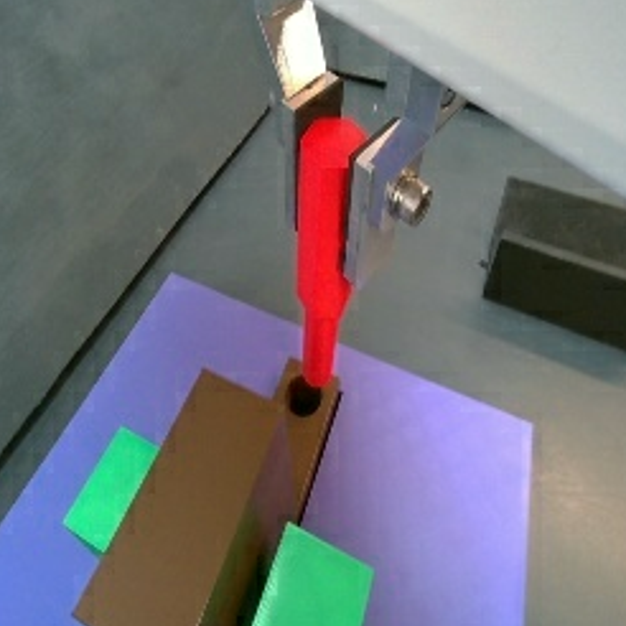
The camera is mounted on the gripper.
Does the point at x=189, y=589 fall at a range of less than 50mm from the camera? no
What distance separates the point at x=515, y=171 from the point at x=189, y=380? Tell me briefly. 368mm
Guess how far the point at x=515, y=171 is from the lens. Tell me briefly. 416mm, roughly.
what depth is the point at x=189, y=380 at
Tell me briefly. Looks like 226mm.
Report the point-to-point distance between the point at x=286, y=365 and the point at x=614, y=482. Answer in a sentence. The distance is about 214mm.
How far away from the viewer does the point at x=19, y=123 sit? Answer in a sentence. The camera is 294mm from the point at x=19, y=123.
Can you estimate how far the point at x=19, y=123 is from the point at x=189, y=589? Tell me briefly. Close to 314mm.
